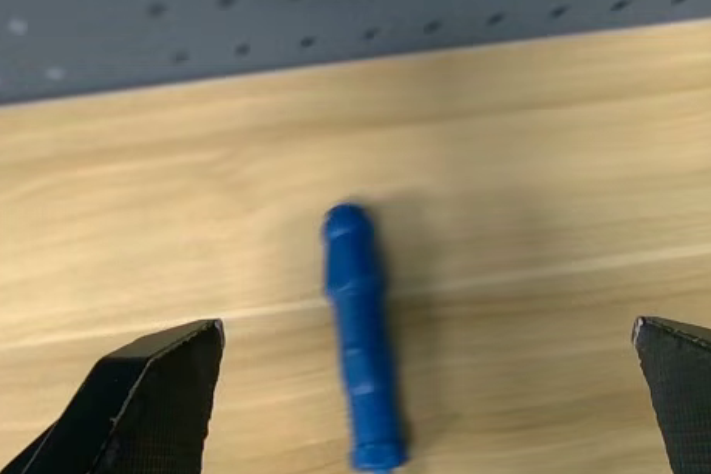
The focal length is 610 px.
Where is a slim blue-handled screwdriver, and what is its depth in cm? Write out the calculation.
Pixel: (354, 275)
Endpoints: (353, 431), (400, 424)
Size in the image = √((400 - 353)² + (431 - 424)²) = 48 px
Physical size ≈ 1.5 cm
Distance = focal length · physical size / size in the image = 610 · 1.5 / 48 = 19.1 cm
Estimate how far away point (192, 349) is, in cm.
9.0
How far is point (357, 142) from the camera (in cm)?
23.6
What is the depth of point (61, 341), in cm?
21.5
